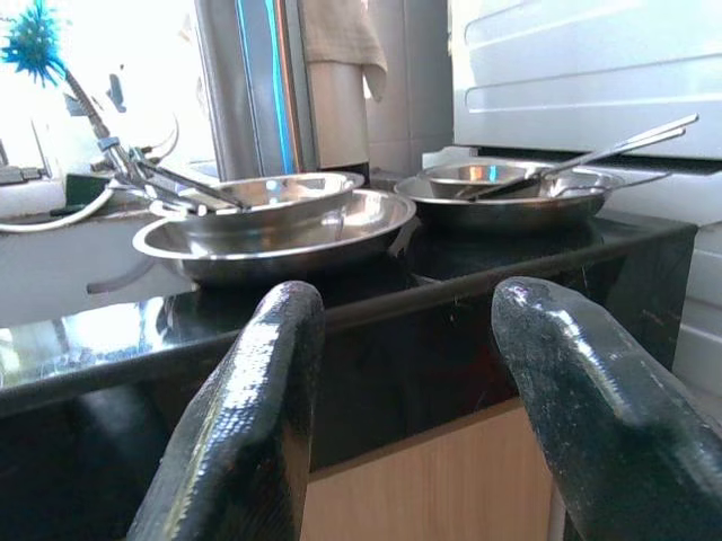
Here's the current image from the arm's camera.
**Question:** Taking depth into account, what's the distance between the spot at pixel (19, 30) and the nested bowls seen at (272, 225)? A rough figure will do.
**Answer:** Around 41 centimeters.

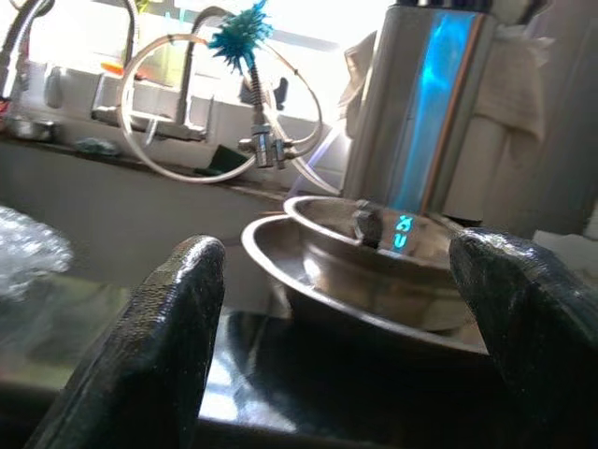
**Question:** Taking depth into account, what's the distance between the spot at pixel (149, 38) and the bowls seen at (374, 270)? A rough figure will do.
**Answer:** Around 63 centimeters.

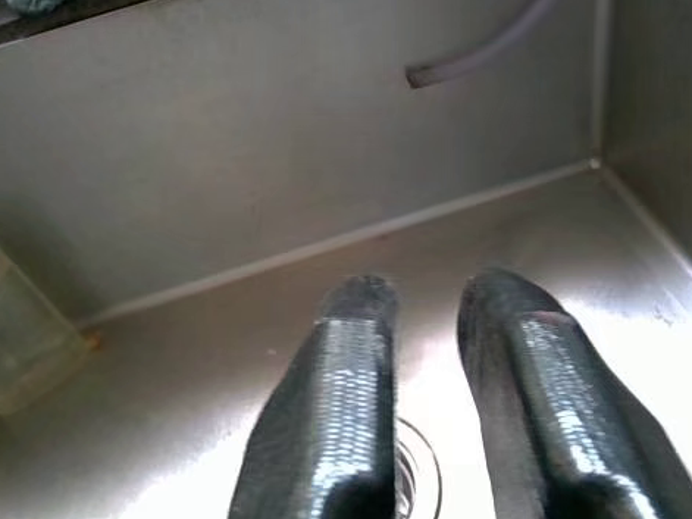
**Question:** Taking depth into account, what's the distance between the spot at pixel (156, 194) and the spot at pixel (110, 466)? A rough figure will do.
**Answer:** Around 19 centimeters.

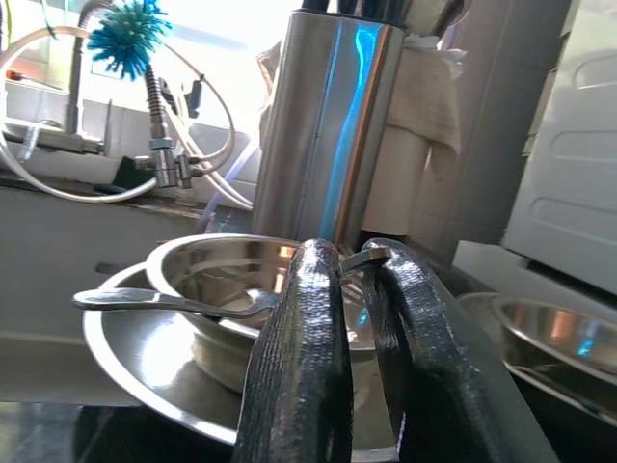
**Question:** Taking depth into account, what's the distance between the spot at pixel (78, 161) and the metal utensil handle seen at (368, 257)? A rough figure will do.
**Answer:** Around 60 centimeters.

